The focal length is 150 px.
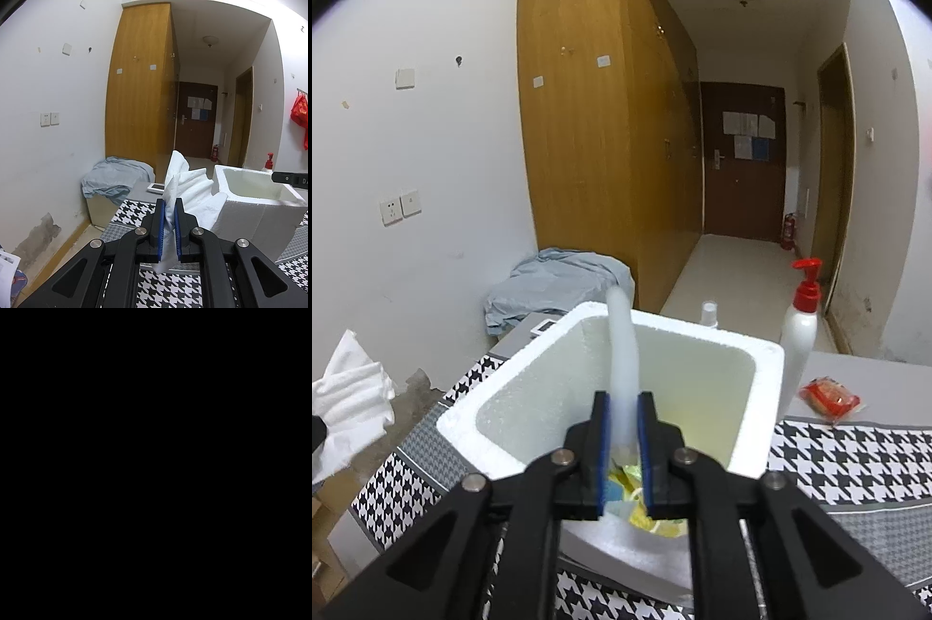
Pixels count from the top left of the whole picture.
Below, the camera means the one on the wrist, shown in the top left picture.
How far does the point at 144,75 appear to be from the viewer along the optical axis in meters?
1.314

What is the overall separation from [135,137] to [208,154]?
114.06 inches

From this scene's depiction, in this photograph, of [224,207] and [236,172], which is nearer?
[224,207]

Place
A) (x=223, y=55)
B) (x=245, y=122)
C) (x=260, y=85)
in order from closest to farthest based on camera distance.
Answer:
(x=260, y=85)
(x=245, y=122)
(x=223, y=55)

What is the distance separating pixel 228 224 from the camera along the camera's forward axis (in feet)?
0.576

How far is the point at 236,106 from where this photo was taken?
95.06 inches

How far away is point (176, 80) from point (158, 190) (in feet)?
9.241

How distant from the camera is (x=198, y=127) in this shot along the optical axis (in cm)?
374.4

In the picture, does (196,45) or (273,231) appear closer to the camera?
(273,231)

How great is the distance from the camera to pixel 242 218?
0.167 metres

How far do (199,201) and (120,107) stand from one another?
145.6 centimetres

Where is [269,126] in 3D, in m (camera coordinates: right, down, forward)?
(1.317, -0.349, 1.267)

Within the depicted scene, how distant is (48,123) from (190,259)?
103.9 centimetres

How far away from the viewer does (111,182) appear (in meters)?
1.124

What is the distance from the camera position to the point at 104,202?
1.101m

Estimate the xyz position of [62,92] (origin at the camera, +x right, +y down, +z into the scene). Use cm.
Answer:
(-66.2, -44.9, 83.3)

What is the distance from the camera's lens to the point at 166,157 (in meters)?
2.366
